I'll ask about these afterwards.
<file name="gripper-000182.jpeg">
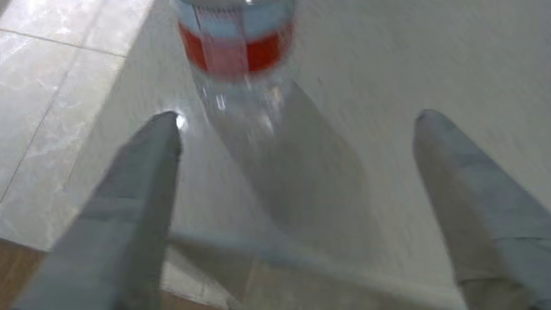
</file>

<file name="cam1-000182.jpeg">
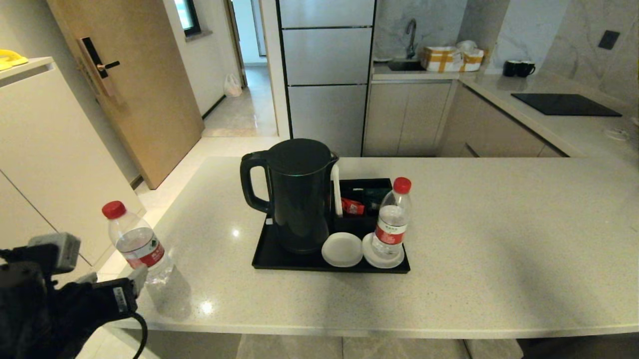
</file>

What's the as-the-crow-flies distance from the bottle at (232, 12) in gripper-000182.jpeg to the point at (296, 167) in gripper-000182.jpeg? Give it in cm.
My estimate is 12.9 centimeters.
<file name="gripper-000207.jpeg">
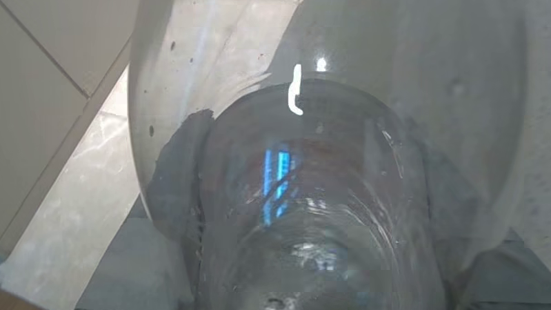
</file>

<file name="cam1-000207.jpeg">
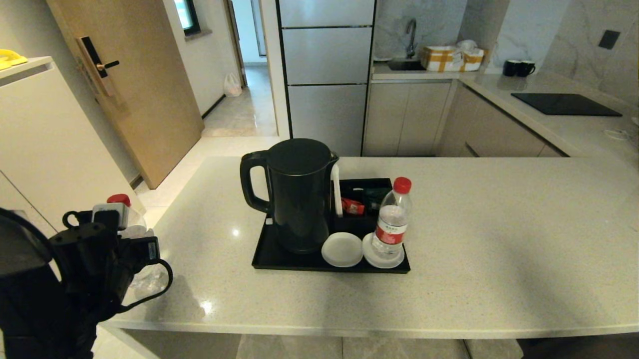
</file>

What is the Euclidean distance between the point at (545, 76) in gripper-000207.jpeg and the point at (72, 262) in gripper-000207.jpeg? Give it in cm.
About 137.8 centimeters, straight-line.
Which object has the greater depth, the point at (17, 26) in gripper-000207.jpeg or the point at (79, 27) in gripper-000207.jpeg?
The point at (79, 27) in gripper-000207.jpeg, by depth.
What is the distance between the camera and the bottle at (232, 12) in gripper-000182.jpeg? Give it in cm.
The bottle at (232, 12) in gripper-000182.jpeg sits about 20.8 centimeters away.
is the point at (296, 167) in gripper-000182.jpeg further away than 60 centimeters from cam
no
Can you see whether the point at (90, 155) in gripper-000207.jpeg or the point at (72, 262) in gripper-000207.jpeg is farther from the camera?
the point at (90, 155) in gripper-000207.jpeg
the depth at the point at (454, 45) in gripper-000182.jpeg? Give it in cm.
The point at (454, 45) in gripper-000182.jpeg sits about 33.7 centimeters away.
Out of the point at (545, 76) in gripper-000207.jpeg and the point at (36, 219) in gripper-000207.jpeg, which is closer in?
Should be the point at (545, 76) in gripper-000207.jpeg.
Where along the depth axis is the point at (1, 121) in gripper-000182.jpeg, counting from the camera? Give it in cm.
I'd estimate 139.9 centimeters.
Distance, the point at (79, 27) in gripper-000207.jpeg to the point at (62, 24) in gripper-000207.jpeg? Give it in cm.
I get 7.7 centimeters.
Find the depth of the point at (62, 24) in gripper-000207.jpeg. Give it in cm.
The point at (62, 24) in gripper-000207.jpeg sits about 145.1 centimeters away.
